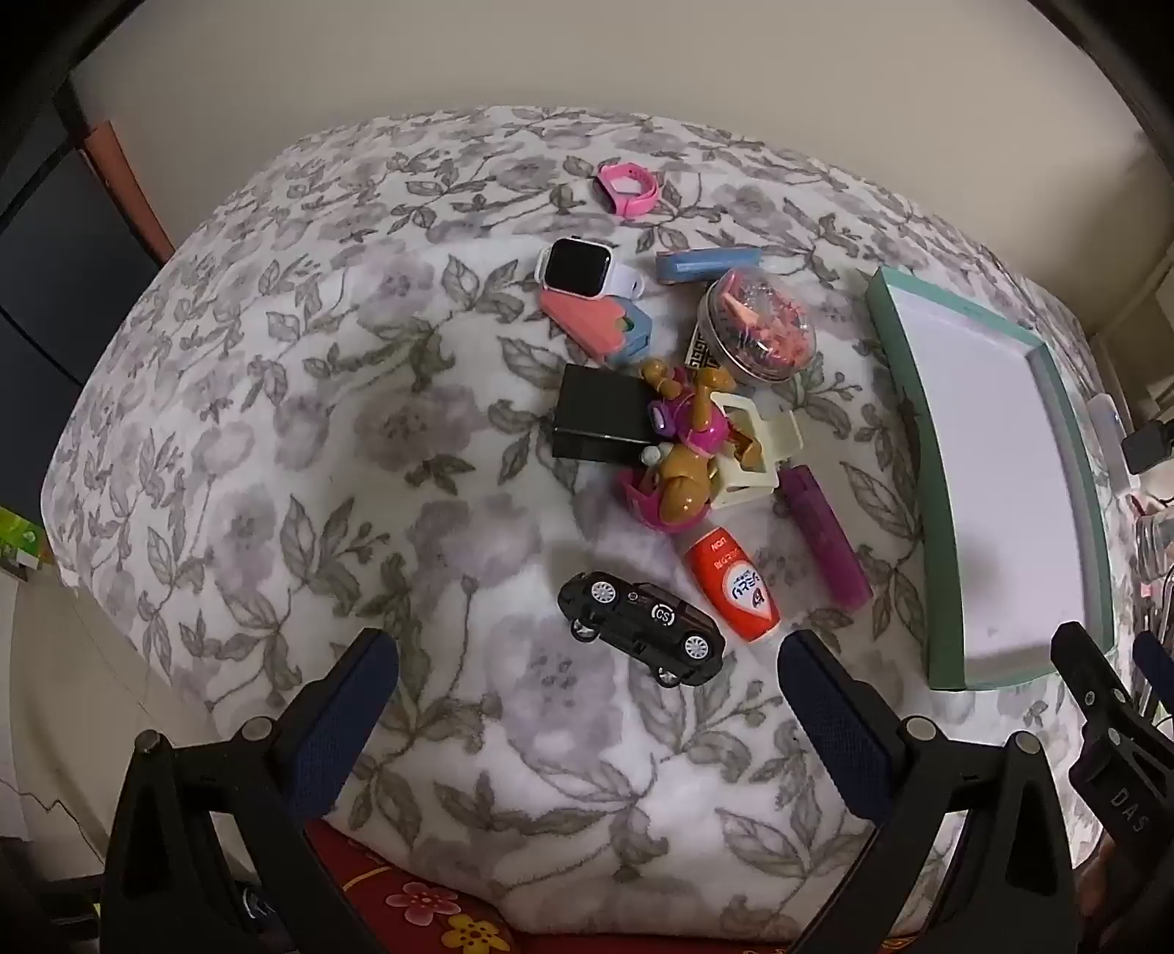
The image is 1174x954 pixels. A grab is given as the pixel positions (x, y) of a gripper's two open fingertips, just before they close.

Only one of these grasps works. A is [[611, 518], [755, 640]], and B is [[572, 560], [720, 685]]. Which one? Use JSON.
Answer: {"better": "B", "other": "slips"}

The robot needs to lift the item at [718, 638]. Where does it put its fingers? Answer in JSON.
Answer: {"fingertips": [[610, 673], [678, 574]]}

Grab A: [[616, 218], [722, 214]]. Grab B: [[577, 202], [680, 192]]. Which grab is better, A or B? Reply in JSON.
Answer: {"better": "B", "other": "slips"}

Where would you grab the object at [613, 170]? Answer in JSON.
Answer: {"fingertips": [[584, 190], [669, 197]]}

